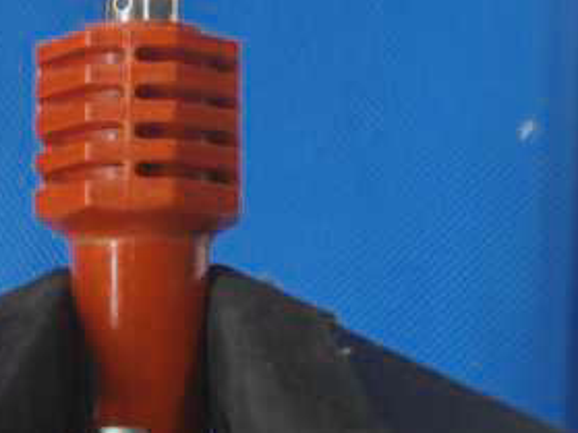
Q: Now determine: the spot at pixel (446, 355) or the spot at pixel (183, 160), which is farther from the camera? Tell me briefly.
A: The spot at pixel (446, 355).
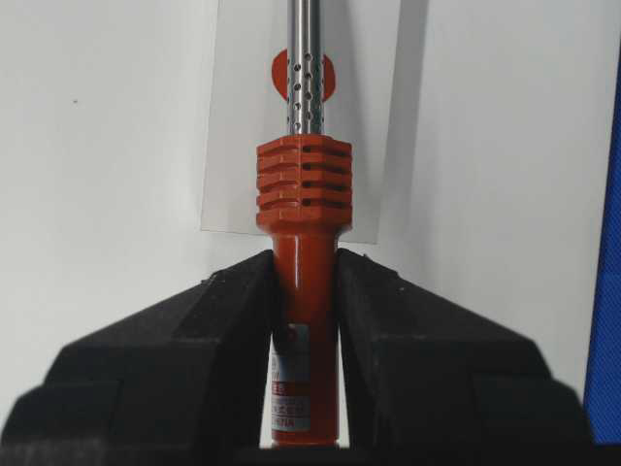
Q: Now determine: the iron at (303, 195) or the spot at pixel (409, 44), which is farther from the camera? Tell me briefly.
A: The spot at pixel (409, 44).
